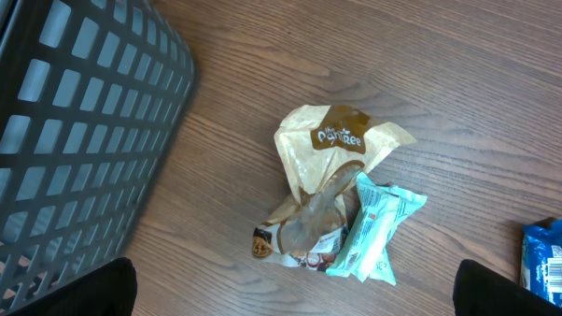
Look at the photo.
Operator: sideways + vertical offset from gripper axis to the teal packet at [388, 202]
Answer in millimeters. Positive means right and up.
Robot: (107, -107)
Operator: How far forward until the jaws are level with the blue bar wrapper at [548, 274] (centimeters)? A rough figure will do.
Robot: 17
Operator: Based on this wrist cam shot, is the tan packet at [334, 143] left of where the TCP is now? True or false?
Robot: false
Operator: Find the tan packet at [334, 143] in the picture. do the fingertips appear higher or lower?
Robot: lower
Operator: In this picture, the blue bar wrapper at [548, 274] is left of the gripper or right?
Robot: right
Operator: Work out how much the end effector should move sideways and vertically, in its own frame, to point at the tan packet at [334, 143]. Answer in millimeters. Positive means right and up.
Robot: (44, -41)
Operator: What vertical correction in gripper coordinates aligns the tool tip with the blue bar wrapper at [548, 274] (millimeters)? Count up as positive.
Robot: -169
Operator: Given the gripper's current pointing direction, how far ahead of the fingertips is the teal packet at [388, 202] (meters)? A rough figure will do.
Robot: 0.21
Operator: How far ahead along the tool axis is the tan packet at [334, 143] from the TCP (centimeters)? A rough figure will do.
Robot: 22
